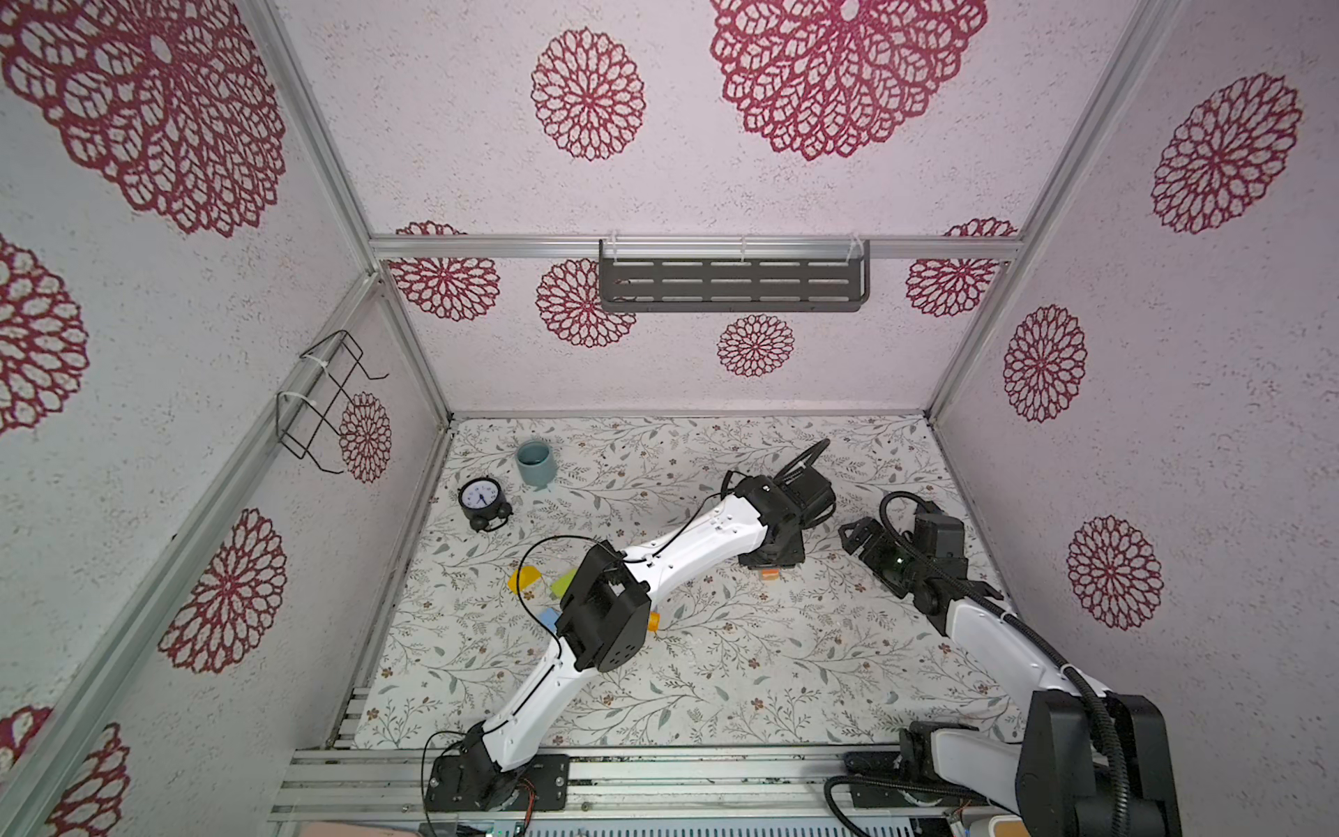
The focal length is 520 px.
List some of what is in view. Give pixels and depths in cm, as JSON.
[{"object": "teal ceramic cup", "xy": [537, 466], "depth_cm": 105.8}, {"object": "black alarm clock", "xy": [482, 499], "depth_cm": 105.0}]
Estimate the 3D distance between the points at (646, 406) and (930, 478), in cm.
66.5
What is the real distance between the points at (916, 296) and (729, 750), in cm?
92.1
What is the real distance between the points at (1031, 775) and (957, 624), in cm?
18.2
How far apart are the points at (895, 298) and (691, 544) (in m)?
0.77
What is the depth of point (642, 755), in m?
0.79
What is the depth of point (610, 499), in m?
1.09
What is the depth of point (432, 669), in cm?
86.2
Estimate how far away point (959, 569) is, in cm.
68.7
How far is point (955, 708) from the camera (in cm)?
82.7
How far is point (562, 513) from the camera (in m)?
1.07
